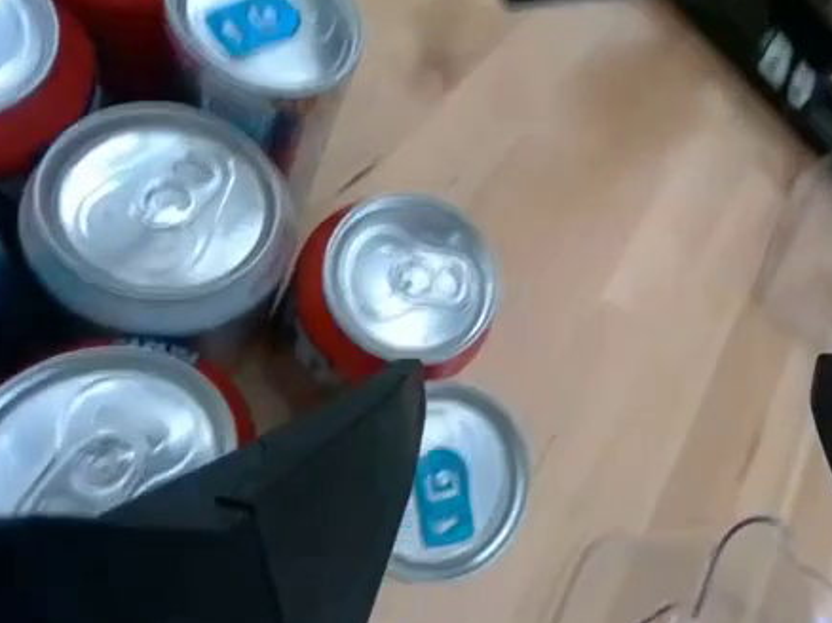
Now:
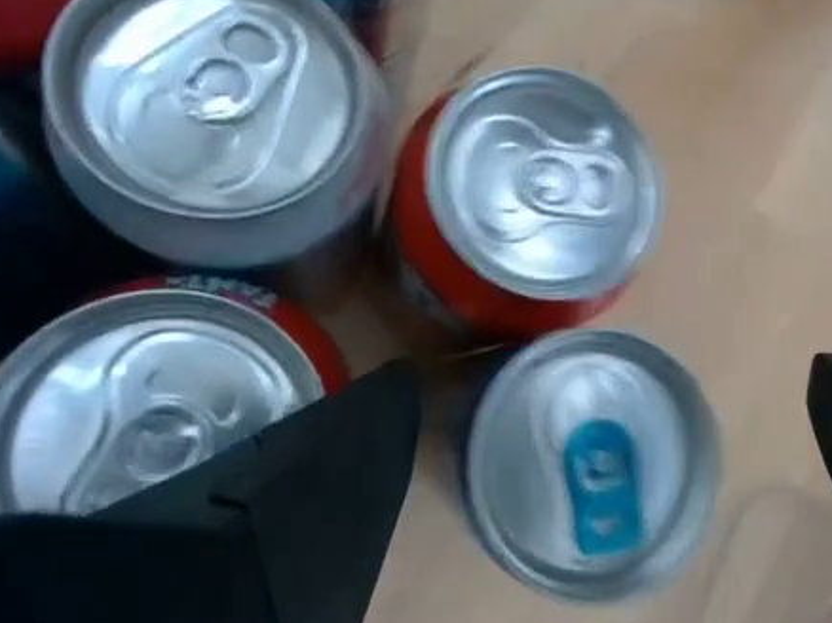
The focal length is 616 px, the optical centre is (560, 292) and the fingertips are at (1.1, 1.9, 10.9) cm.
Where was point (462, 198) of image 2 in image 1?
[348, 287]
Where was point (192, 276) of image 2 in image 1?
[133, 338]
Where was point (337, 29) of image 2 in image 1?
[260, 162]
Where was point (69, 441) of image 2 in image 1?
[27, 463]
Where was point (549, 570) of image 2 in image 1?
[401, 559]
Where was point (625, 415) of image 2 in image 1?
[462, 445]
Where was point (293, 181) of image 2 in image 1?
[217, 272]
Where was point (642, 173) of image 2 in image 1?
[487, 272]
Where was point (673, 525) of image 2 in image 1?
[497, 528]
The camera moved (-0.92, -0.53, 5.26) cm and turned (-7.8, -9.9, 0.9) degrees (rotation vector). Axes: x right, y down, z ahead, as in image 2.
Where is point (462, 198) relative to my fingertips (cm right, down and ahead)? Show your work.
In image 1: (348, 287)
Lens distortion: small
With the camera's turn undone = (348, 287) rotated by (7.8, 9.9, -0.9) degrees = (459, 207)
Shift in y = 207 - 198 = 9 px, too small to triangulate
Depth: about 12.9 cm
Right of the camera = (x - centre x) * depth / focal length = (462 - 560) * 12.9 / 616 = -2.1 cm
Down from the camera = (y - centre y) * depth / focal length = (198 - 292) * 12.9 / 616 = -2.0 cm
Offset = (right, down, depth) - fingertips = (-2.1, -2.0, 12.9) - (1.1, 1.9, 10.9) = (-3.2, -3.9, 2.0) cm
Between the fingers? no
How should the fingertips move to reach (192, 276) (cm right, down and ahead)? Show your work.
In image 1: (133, 338)
Lens distortion: small
With the camera's turn undone = (133, 338) rotated by (7.8, 9.9, -0.9) degrees = (276, 259)
Shift in x = 276 - 192 = 84 px
Pixels from centre = 276 - 560 = -284 px
Depth = (focal length * move right - pixels from centre * move ahead) / shift = (616 * (-0.92) - (-284) * 5.26) / 84 = (-566.72 - (-1493.84)) / 84 = 927.12 / 84 = 11.0 cm
Right of the camera = (x - centre x) * depth / focal length = (192 - 560) * 11.0 / 616 = -6.6 cm
Down from the camera = (y - centre y) * depth / focal length = (276 - 292) * 11.0 / 616 = -0.3 cm
Offset = (right, down, depth) - fingertips = (-6.6, -0.3, 11.0) - (1.1, 1.9, 10.9) = (-7.7, -2.2, 0.1) cm
Between the fingers? no
